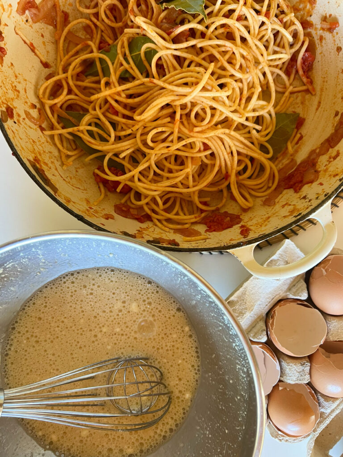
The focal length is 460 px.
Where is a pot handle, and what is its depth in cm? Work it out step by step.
Location: (299, 263)
Opposite edges: (249, 272), (336, 231)
Span in pixels = √((336 - 249)² + (272 - 231)²) = 96 px
Actual span ≈ 7.1 cm
Depth = focal length · actual span / span in pixels = 460 · 7.1 / 96 = 34.0 cm
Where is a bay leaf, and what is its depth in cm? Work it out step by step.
Location: (133, 53)
Opposite edges: (85, 73), (155, 50)
Span in pixels = √((155 - 85)² + (73 - 50)²) = 74 px
Actual span ≈ 6.1 cm
Depth = focal length · actual span / span in pixels = 460 · 6.1 / 74 = 37.9 cm
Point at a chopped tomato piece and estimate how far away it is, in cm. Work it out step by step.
Location: (220, 221)
Opposite edges: (200, 223), (240, 218)
Span in pixels = √((240 - 200)² + (223 - 218)²) = 40 px
Actual span ≈ 3.3 cm
Depth = focal length · actual span / span in pixels = 460 · 3.3 / 40 = 38.0 cm
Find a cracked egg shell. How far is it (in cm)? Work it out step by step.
Location: (296, 327)
Opposite edges: (271, 309), (319, 344)
Span in pixels = √((319 - 271)² + (344 - 309)²) = 59 px
Actual span ≈ 5.0 cm
Depth = focal length · actual span / span in pixels = 460 · 5.0 / 59 = 39.0 cm
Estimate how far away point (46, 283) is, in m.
0.365
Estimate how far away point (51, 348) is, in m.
0.361
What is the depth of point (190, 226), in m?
0.374
